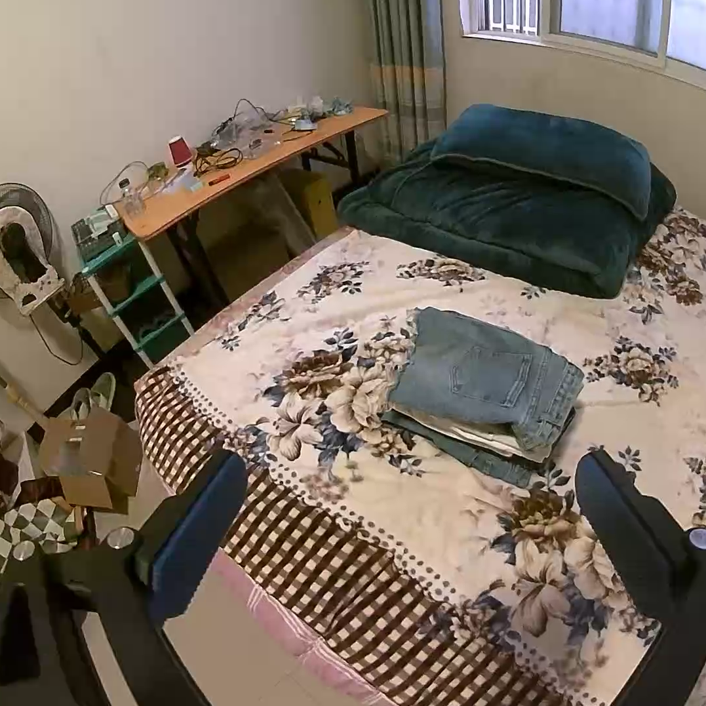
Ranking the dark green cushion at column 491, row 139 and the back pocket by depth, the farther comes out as the dark green cushion.
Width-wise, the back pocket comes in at 0.126m.
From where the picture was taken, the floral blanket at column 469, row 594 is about 0.551m away.
